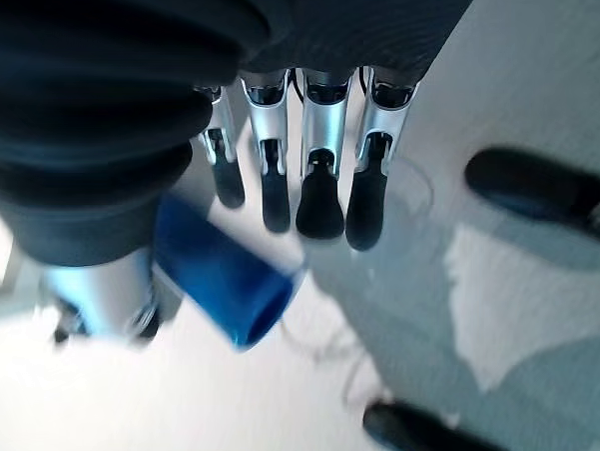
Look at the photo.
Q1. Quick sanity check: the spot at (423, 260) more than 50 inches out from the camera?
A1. no

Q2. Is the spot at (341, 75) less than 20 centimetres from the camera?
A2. yes

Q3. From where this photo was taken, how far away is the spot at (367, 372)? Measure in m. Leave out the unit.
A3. 0.559

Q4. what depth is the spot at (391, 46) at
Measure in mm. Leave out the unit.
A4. 82

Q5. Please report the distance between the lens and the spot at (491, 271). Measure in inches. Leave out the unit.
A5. 19.4

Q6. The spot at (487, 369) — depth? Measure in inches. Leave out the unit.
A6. 19.7

